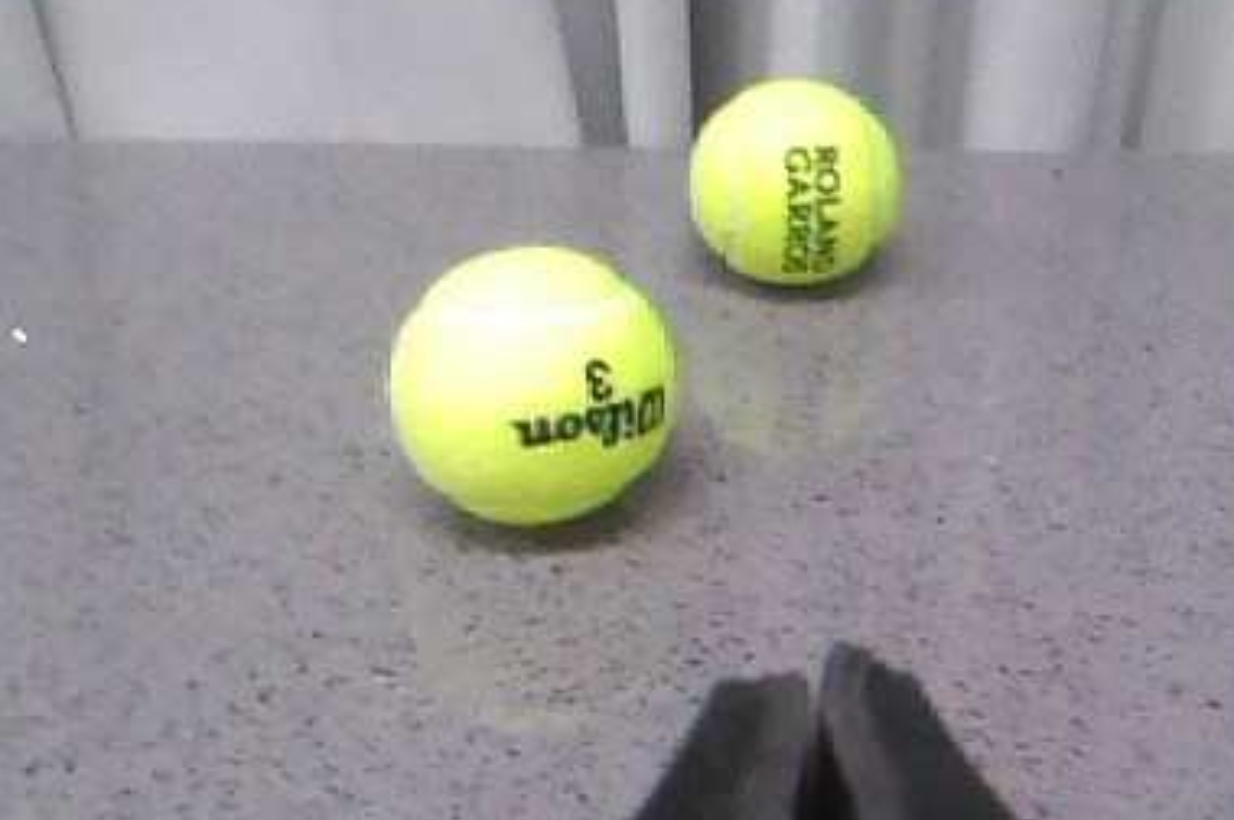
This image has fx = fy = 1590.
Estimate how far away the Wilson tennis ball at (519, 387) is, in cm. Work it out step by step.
True size: about 6.6 cm
Edges: (389, 387), (675, 387)
Size in pixels = 675 - 389 = 286 px
Depth = focal length * true size / size in pixels = 1590 * 6.6 / 286 = 36.7 cm
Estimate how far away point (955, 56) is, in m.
0.655
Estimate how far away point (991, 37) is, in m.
0.642
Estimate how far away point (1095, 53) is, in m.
0.650
